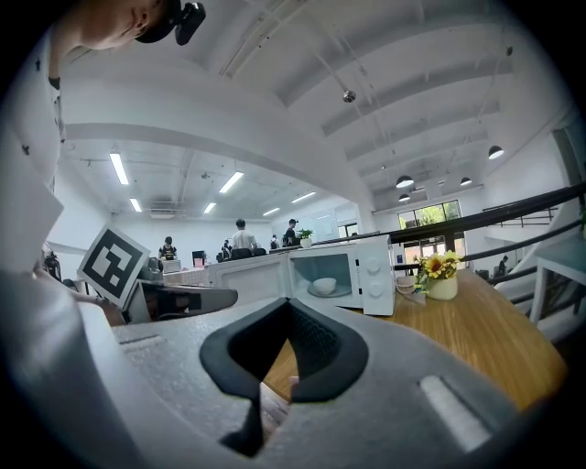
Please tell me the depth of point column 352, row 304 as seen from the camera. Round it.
18 inches.
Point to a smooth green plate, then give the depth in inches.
No smooth green plate visible.
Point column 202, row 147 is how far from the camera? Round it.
47 inches.
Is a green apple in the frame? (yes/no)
No.
